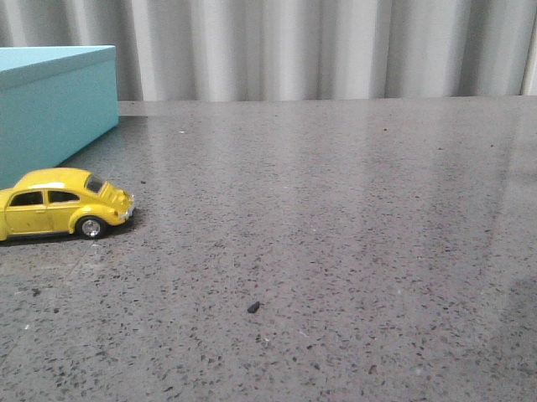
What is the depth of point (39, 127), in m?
0.38
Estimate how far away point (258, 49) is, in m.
0.76
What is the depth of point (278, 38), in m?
0.70
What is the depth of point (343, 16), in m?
0.71
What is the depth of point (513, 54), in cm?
68.9
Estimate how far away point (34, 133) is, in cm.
36.7
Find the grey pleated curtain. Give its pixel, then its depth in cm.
(166, 49), 71.8 cm
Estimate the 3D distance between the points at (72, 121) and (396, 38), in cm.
58.4
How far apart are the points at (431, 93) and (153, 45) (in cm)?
48.3
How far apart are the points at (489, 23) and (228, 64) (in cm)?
45.6
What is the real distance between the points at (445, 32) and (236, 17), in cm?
34.9
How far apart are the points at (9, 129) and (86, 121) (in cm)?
14.5
